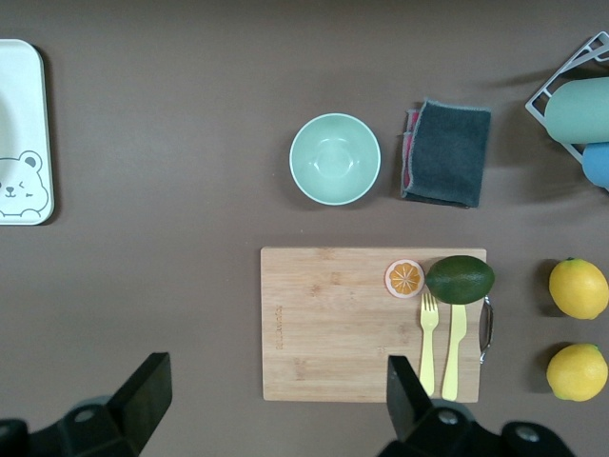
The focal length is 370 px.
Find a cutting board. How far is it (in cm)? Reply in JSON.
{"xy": [335, 324], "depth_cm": 54.8}
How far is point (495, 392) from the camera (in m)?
0.564
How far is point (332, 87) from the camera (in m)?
0.528
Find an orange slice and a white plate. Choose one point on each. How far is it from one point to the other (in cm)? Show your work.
Orange slice: at (404, 276), depth ~ 53.3 cm
White plate: at (26, 183), depth ~ 55.2 cm
Gap across the image ~ 58.3 cm
Depth gap = 55.2 - 53.3 = 1.9 cm
Distance = sqrt(gap across the image**2 + depth gap**2) = sqrt(58.3**2 + 1.9**2) = 58.3 cm
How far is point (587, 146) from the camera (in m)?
0.467
